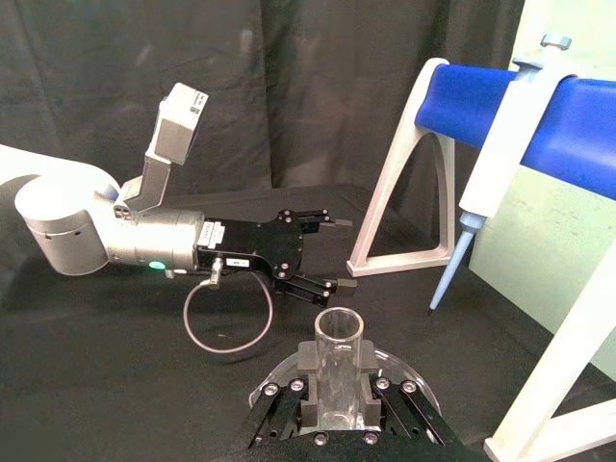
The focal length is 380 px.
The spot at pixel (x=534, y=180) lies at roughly 75.6 centimeters from the camera.
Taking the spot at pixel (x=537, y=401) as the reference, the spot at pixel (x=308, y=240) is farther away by 34.2 centimeters.
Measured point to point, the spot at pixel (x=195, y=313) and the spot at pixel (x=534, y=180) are 69.5 centimeters apart.
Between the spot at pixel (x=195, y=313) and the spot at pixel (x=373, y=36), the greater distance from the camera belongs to the spot at pixel (x=373, y=36).
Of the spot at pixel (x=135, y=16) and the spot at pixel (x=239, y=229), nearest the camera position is the spot at pixel (x=239, y=229).
